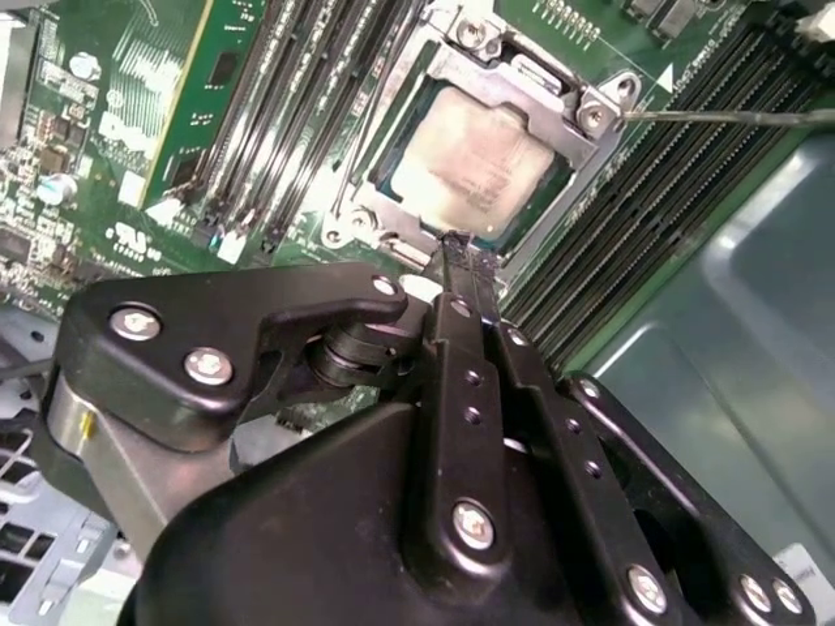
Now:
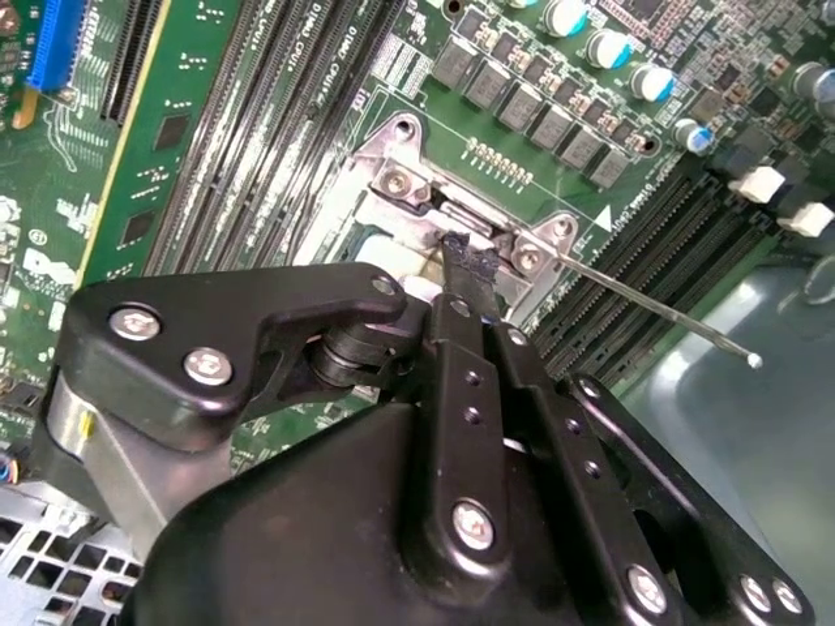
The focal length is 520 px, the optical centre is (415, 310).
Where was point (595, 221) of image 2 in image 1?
[657, 80]
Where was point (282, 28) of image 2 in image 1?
out of view
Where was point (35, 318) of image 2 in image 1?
[106, 190]
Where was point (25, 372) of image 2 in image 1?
[91, 250]
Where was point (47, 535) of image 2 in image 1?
hidden
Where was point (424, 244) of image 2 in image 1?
[493, 100]
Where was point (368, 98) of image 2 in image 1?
out of view
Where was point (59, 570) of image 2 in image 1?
hidden
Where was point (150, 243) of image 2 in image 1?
[229, 97]
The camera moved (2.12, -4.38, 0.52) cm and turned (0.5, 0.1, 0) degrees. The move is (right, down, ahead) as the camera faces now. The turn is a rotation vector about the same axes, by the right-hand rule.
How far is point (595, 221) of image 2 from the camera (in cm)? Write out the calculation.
Match in image 1: (657, 80)
Lens distortion: small
With the camera's turn undone = (657, 80) rotated by (-0.5, -0.1, 0) degrees = (655, 86)
Shift in y = 86 - 221 = -135 px
Pixels from centre = 86 - 310 = -224 px
Depth = (focal length * move down - pixels from centre * move ahead) / shift = (520 * (-4.38) - (-224) * 0.52) / (-135) = (-2277.6 - (-116.48)) / (-135) = -2161.12 / (-135) = 16.0 cm
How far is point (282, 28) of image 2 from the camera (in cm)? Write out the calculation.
Match in image 1: out of view, so can't triangulate
Estimated depth ~ 12.8 cm
